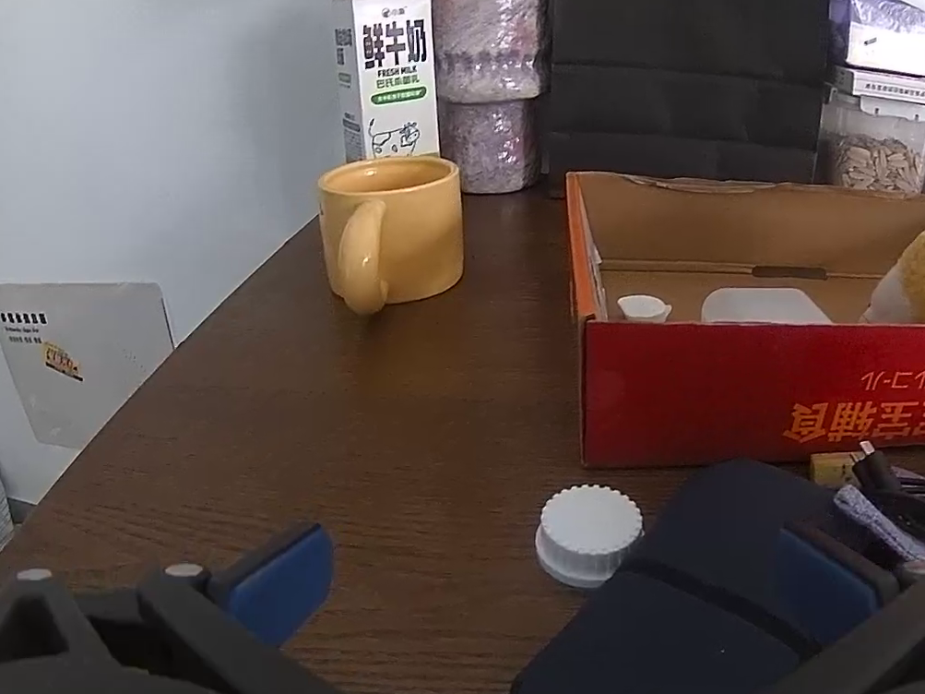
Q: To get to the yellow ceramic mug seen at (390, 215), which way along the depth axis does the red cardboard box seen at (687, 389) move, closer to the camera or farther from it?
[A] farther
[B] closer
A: A
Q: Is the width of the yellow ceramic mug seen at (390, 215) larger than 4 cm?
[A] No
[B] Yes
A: B
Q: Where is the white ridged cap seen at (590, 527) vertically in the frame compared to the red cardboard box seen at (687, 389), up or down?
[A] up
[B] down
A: B
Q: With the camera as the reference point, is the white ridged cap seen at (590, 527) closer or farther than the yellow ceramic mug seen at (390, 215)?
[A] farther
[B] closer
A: B
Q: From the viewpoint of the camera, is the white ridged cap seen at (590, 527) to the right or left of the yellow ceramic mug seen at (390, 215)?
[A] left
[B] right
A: B
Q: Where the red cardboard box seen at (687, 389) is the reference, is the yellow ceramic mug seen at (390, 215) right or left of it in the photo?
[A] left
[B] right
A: A
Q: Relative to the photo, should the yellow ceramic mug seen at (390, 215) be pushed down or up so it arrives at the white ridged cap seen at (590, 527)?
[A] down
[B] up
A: A
